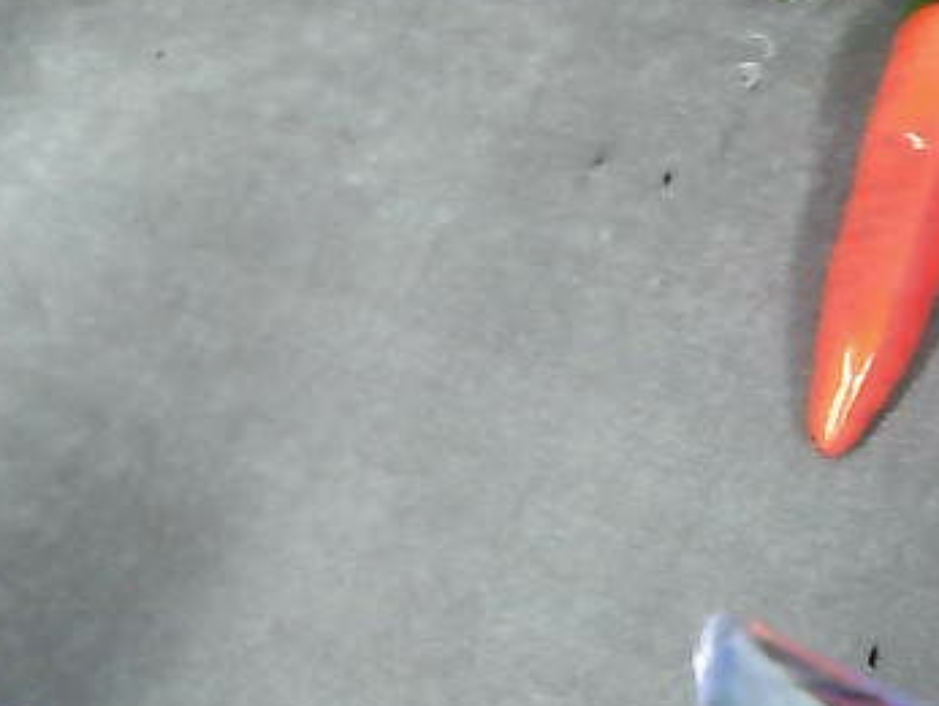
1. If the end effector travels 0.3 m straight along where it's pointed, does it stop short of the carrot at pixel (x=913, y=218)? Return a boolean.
false
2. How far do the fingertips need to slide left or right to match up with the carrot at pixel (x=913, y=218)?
right 0.173 m
